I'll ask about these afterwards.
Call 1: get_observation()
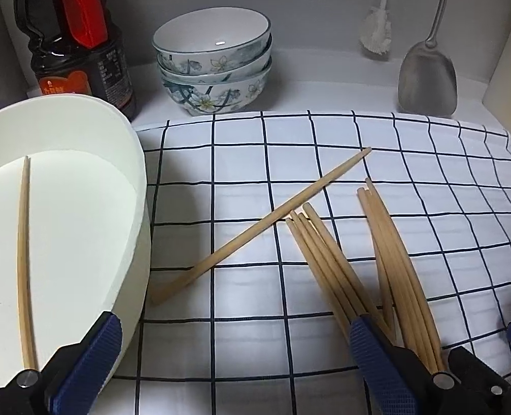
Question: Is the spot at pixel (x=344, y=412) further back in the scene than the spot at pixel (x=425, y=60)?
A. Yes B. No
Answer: B

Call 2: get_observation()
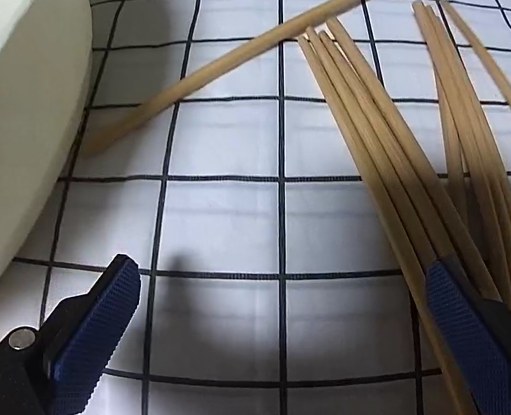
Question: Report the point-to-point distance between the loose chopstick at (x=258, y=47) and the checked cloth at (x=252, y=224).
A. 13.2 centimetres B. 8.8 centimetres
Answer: B

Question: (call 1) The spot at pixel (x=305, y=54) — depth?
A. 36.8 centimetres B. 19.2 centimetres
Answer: A

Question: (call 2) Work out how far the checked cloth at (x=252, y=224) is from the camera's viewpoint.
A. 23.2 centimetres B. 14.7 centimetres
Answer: B

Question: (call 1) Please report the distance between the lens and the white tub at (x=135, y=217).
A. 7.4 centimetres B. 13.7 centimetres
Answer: B

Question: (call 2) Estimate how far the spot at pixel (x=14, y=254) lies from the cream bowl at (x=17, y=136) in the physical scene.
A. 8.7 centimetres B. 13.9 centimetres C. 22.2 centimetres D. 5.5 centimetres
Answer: D

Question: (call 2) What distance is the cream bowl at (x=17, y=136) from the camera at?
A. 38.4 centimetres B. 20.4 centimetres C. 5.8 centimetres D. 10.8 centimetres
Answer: D

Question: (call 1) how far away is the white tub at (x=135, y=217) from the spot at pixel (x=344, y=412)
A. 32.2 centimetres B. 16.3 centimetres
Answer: B

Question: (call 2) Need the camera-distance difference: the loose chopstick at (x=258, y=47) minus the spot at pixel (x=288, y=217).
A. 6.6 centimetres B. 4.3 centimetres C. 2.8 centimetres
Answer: C

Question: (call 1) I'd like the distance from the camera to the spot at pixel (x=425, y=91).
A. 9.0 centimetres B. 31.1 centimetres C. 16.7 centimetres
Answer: B

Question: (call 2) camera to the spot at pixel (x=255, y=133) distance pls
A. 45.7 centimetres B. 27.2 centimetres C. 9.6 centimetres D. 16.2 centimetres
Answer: D

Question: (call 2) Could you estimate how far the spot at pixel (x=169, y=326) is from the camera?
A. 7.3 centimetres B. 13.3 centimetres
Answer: B

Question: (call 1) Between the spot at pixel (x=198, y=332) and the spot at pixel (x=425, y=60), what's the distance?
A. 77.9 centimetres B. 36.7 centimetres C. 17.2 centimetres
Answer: B

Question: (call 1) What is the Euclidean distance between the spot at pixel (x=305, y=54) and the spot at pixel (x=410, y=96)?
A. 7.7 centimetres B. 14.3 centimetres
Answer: B

